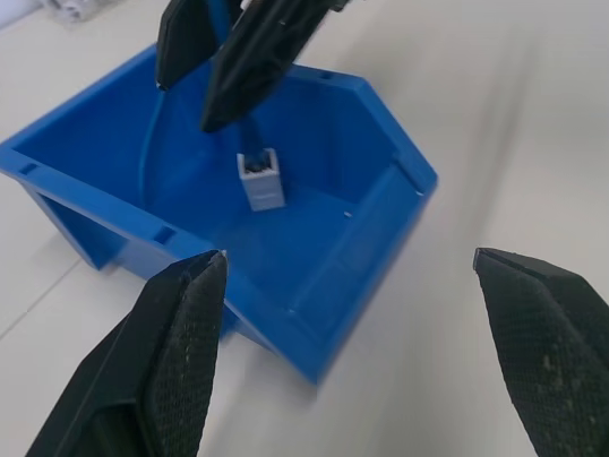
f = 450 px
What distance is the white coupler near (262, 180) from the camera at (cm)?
24.7 centimetres.
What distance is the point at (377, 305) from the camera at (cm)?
22.4 centimetres.
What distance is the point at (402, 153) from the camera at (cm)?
20.5 centimetres.
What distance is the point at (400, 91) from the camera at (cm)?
34.5 centimetres.
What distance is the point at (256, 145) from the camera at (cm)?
24.4 centimetres.
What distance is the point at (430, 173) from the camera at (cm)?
21.5 centimetres.
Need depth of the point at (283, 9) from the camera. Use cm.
15.3 centimetres.
